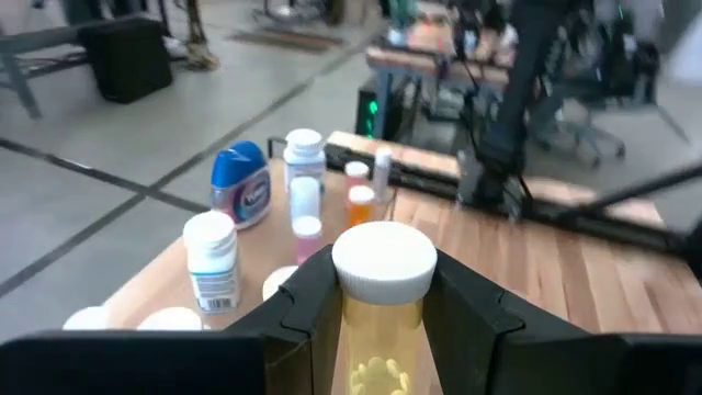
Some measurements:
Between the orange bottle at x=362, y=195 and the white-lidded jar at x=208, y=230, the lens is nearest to the white-lidded jar.
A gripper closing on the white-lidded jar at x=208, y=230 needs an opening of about 0.038 m.
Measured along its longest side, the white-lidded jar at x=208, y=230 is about 0.092 m.
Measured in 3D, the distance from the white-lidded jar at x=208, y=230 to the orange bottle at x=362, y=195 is 0.161 m.
